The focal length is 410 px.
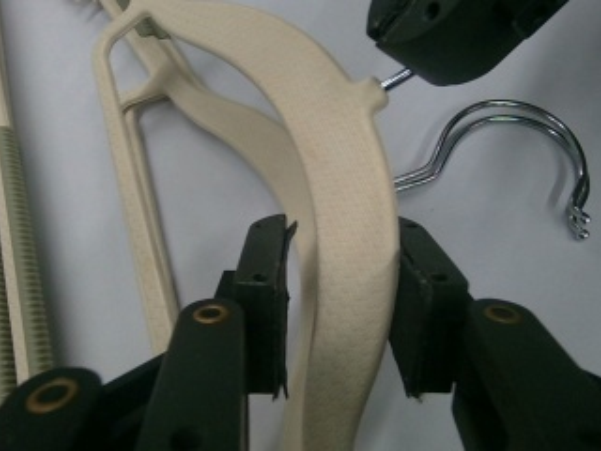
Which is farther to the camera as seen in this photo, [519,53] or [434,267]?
[519,53]

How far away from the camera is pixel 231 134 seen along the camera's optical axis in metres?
0.15

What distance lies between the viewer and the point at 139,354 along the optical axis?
0.13 metres

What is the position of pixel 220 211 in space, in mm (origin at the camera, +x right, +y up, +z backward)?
(-28, 5, -144)

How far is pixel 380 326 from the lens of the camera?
0.255 feet

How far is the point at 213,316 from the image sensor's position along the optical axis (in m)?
0.07

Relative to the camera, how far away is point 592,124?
143 mm

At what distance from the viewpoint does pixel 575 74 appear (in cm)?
15.1

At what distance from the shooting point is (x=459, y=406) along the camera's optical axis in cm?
7.3

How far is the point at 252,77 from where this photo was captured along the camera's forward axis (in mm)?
103

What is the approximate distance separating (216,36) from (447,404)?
0.397 ft

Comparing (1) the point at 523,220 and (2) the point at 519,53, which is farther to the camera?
(2) the point at 519,53

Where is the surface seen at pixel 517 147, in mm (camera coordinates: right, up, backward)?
(75, 27, -143)

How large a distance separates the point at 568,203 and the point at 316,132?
0.09 meters

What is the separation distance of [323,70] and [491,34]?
1.40 inches

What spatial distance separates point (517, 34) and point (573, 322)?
0.09 m

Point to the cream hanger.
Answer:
[344, 186]

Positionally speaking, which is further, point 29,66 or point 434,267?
point 29,66
